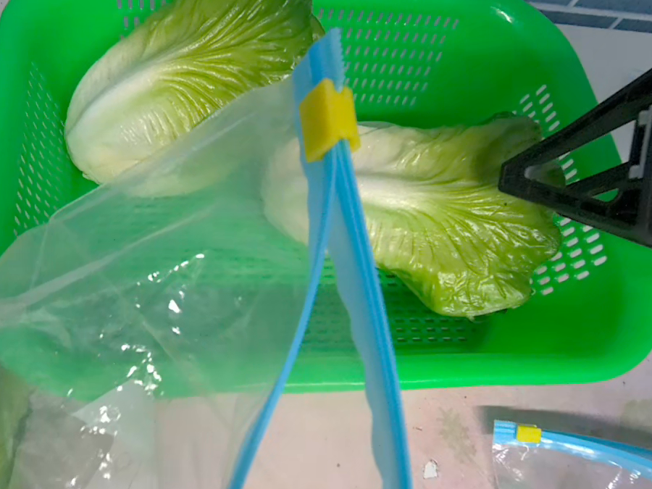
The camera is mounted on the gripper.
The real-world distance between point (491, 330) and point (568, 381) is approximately 0.076m.
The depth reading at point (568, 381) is 0.285m.
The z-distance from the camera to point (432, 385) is 0.261m.
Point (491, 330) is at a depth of 0.358m.
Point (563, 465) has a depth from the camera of 0.354m.
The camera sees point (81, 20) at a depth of 0.301m.
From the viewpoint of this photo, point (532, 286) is 0.344m away.
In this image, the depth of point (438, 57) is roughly 0.392m.
